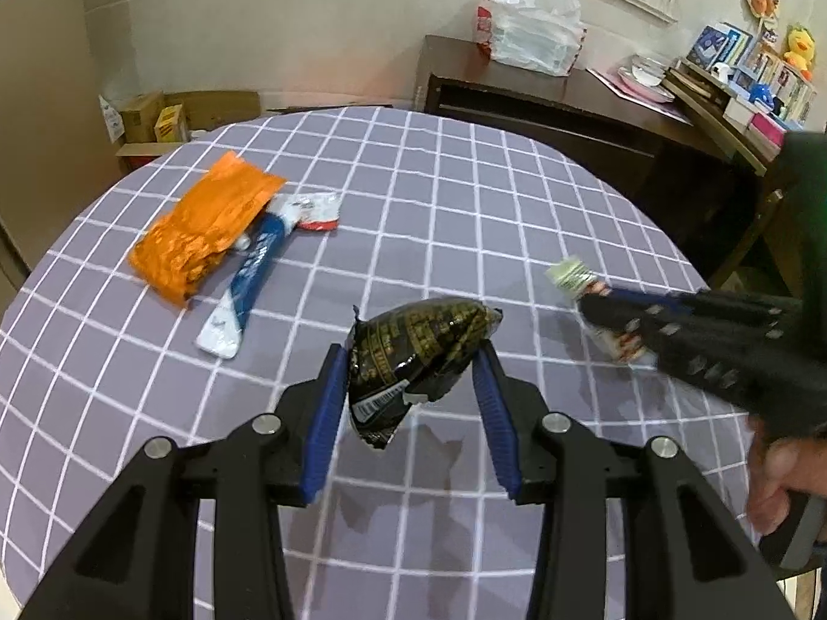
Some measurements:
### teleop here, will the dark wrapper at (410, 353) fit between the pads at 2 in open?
Yep

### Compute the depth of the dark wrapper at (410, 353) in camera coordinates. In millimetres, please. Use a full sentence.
From where the picture was taken, the dark wrapper at (410, 353) is about 107 mm away.

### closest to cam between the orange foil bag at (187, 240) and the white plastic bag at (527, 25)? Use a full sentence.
Of the two, the orange foil bag at (187, 240) and the white plastic bag at (527, 25), the one nearest the camera is the orange foil bag.

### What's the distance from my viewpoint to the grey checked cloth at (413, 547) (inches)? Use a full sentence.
The grey checked cloth at (413, 547) lies at roughly 4.7 in from the camera.

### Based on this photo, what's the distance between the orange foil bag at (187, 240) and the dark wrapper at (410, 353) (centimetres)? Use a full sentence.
The dark wrapper at (410, 353) lies at a distance from the orange foil bag at (187, 240) of about 15.0 cm.

